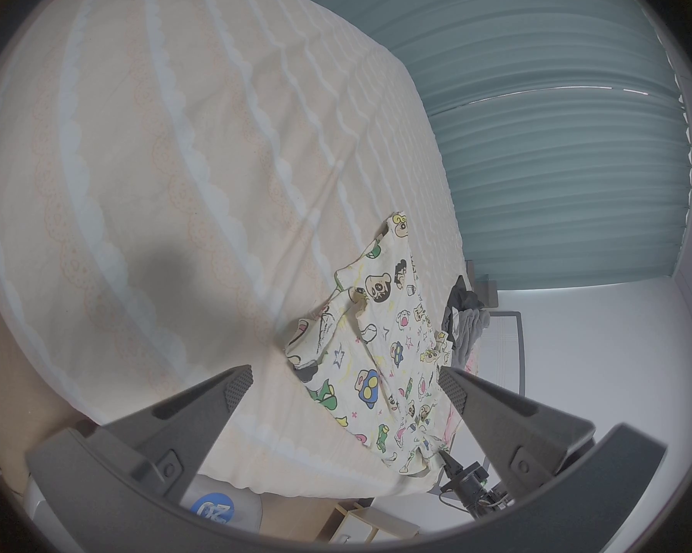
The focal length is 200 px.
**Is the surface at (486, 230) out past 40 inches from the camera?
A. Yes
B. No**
A

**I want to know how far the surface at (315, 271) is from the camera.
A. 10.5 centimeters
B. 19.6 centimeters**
B

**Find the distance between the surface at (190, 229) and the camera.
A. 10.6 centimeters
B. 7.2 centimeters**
A

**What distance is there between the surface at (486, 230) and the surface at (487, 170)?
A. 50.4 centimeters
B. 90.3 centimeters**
A

